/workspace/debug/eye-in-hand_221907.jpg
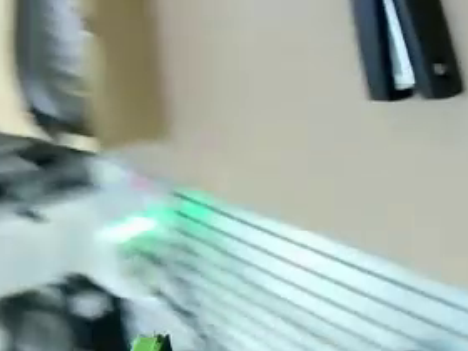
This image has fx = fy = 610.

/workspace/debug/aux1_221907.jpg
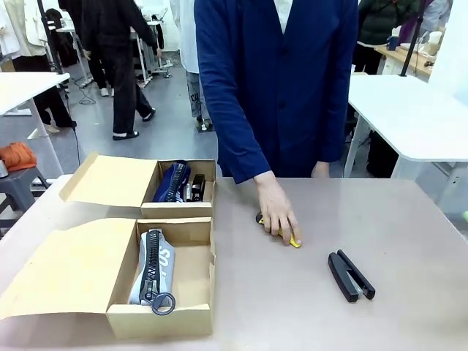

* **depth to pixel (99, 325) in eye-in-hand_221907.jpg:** 2.262 m
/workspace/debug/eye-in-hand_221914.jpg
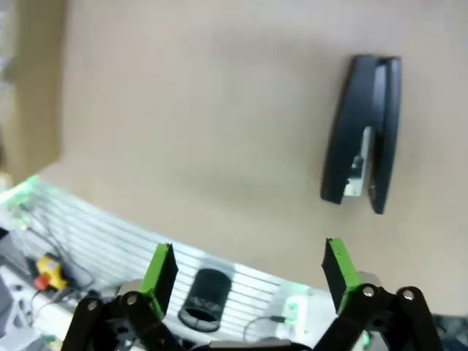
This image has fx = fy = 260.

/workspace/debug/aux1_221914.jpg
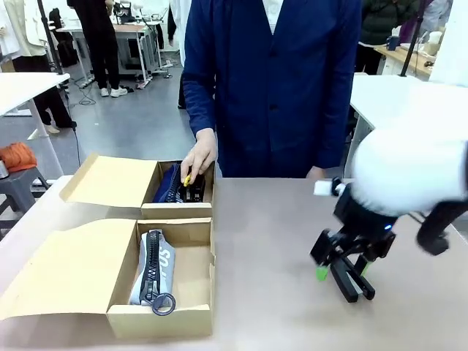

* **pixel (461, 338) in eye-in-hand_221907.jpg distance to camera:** 0.555 m
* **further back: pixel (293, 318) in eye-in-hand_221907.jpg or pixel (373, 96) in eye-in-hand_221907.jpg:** pixel (293, 318) in eye-in-hand_221907.jpg
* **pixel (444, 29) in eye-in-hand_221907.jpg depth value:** 0.330 m
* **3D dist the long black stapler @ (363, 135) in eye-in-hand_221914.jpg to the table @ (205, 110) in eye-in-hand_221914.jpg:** 0.125 m
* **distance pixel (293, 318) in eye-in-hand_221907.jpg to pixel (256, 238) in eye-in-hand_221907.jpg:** 0.113 m
